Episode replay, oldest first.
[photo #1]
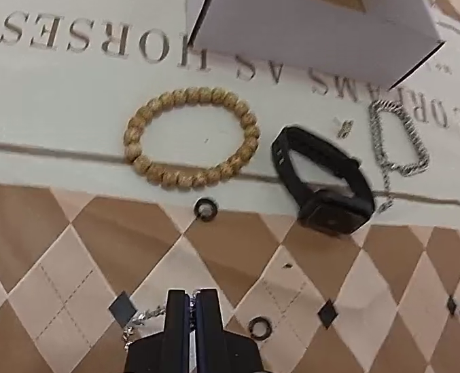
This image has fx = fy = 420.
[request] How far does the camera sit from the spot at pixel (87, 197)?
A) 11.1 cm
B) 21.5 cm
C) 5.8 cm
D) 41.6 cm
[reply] B) 21.5 cm
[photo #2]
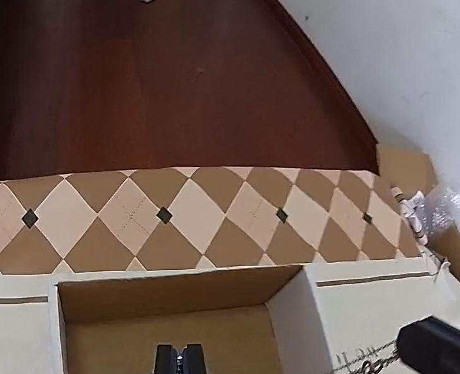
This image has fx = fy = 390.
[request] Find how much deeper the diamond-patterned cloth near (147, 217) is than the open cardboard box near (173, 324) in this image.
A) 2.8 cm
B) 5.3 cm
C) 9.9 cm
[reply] B) 5.3 cm
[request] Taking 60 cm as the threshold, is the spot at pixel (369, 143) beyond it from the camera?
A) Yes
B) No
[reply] A) Yes
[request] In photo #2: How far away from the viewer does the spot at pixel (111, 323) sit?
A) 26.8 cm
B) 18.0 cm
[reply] A) 26.8 cm
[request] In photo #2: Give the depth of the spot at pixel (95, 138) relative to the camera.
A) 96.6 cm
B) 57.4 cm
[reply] A) 96.6 cm
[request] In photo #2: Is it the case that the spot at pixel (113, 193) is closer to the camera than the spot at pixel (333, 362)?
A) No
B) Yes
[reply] A) No
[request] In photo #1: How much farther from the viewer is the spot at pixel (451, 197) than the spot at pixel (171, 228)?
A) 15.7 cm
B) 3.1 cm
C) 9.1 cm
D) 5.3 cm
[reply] C) 9.1 cm
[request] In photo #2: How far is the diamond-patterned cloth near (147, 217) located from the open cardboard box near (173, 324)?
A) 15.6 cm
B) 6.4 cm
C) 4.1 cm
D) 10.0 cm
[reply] D) 10.0 cm
